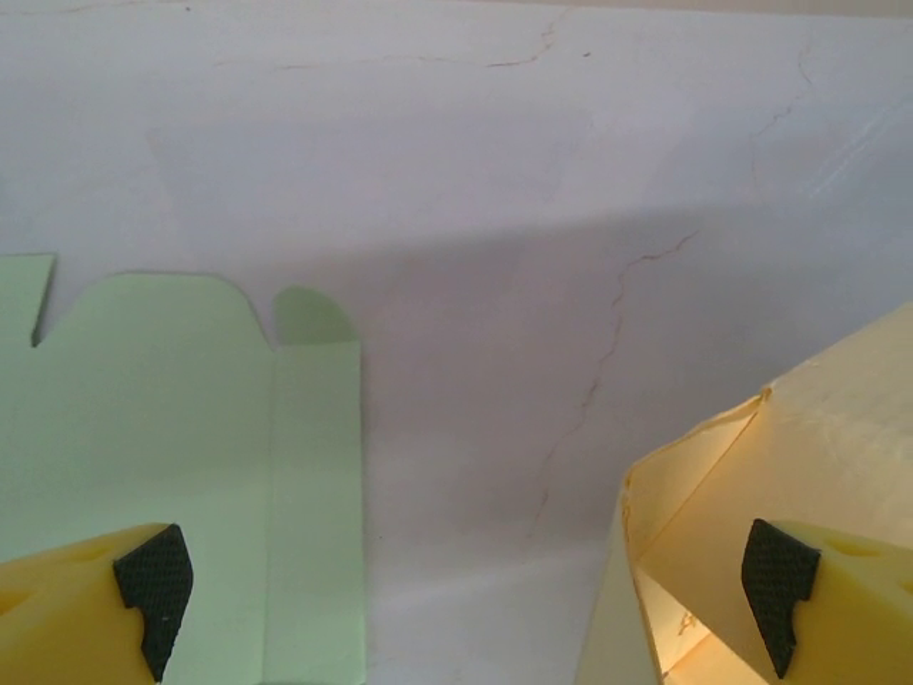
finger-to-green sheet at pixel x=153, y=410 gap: 20 cm
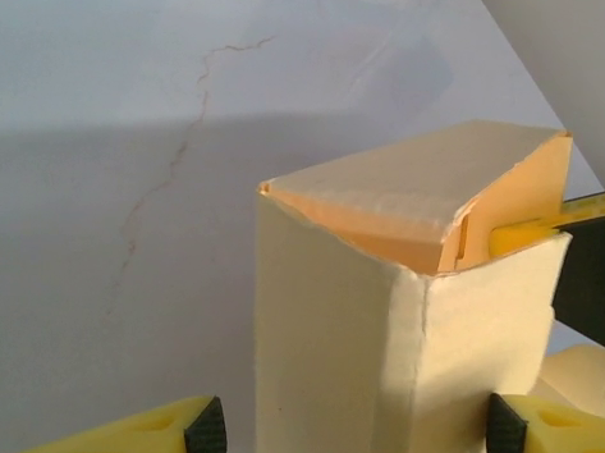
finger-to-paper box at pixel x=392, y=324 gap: 3 cm
